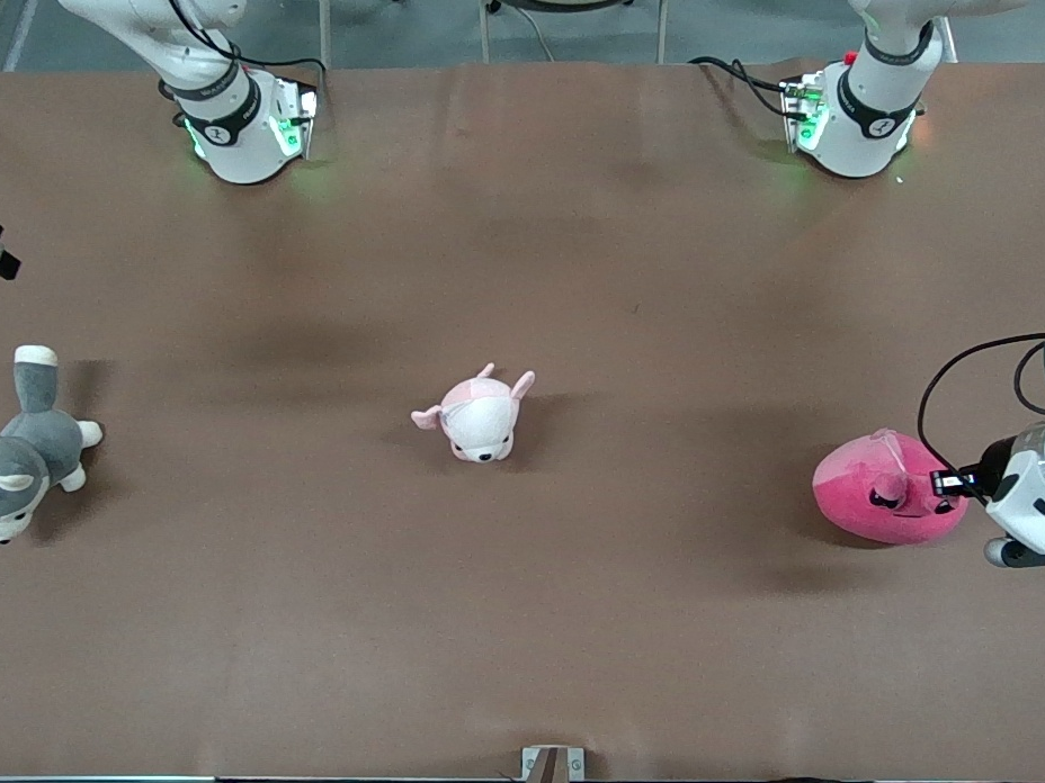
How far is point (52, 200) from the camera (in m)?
1.294
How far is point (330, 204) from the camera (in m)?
1.281
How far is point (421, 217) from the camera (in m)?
1.265
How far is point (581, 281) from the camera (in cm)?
121.3
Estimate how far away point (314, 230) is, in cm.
125.4
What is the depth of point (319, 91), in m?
1.347
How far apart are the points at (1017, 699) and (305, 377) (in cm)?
110.6
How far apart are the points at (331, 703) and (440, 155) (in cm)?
89.5
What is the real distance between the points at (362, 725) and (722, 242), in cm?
91.5
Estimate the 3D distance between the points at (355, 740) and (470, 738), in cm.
15.1
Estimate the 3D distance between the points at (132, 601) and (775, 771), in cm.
90.3
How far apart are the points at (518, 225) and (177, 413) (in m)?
0.619
